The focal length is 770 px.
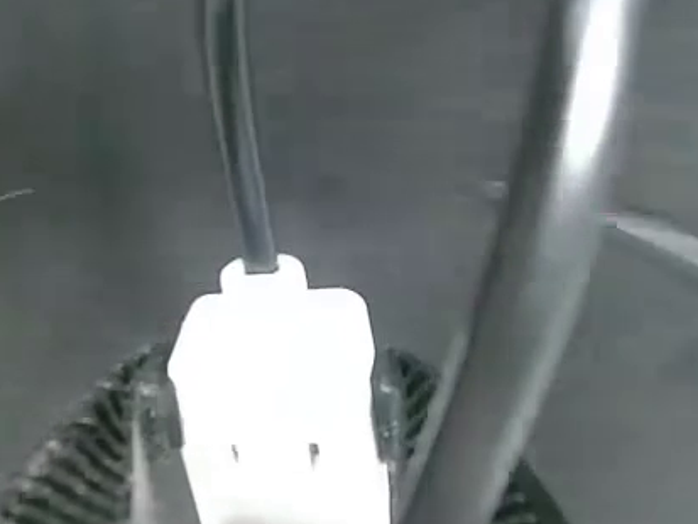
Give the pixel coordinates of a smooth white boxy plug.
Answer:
(278, 433)

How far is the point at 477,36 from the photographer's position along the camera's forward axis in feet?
0.567

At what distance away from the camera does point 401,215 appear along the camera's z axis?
186mm

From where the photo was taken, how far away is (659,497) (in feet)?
0.763

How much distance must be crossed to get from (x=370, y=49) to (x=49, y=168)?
3.00 inches

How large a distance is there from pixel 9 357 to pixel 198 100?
0.079m

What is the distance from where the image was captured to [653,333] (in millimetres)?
210

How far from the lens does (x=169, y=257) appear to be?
18.2cm

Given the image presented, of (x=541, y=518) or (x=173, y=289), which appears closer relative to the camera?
(x=541, y=518)

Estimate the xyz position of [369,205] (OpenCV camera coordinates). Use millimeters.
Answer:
(5, -14, 184)

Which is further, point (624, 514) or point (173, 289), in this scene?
point (624, 514)

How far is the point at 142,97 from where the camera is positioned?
16.7 centimetres

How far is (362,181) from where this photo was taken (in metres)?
0.182

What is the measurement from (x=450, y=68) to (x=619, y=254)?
0.219 feet

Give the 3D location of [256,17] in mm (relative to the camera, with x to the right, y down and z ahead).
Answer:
(-20, -52, 164)

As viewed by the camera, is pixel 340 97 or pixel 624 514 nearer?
pixel 340 97

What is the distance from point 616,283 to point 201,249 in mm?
106

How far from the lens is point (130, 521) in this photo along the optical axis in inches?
3.66
